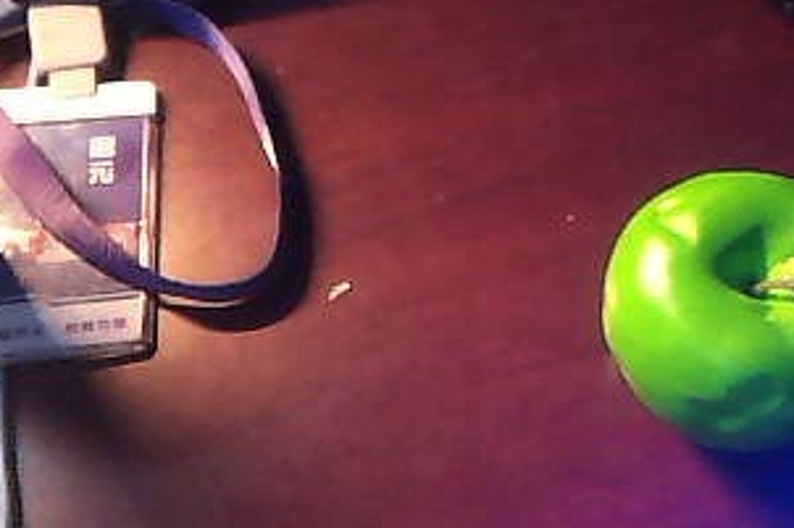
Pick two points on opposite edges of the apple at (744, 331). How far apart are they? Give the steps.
Actual size ~ 7.6 cm
Edges: (744, 172), (744, 447)
Size in the image = 447 - 172 = 275 px
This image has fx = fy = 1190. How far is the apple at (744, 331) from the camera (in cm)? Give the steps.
Depth = focal length * actual size / size in the image = 1190 * 7.6 / 275 = 32.9 cm
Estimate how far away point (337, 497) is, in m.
0.368
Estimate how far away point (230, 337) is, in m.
0.394
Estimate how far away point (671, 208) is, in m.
0.325
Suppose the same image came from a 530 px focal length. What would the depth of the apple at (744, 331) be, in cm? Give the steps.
Depth = focal length * actual size / size in the image = 530 * 7.6 / 275 = 14.6 cm
